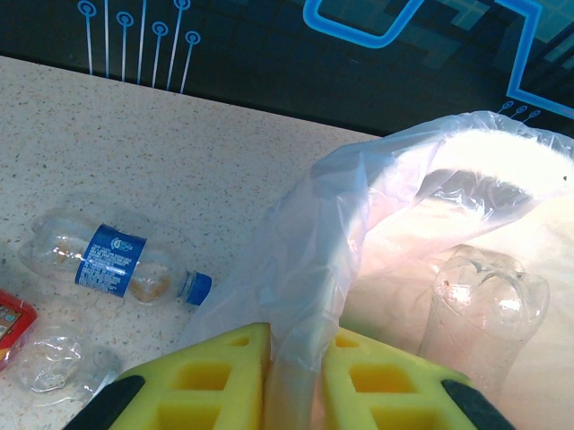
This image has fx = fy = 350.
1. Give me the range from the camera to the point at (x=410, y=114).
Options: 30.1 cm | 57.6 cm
57.6 cm
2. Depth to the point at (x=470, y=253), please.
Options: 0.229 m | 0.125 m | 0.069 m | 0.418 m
0.229 m
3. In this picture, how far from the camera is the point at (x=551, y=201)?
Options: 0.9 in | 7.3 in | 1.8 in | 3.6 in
7.3 in
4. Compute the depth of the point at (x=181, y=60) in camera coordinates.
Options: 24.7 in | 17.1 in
17.1 in
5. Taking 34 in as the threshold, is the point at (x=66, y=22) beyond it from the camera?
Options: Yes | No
No
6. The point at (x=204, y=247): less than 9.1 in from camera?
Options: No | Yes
No
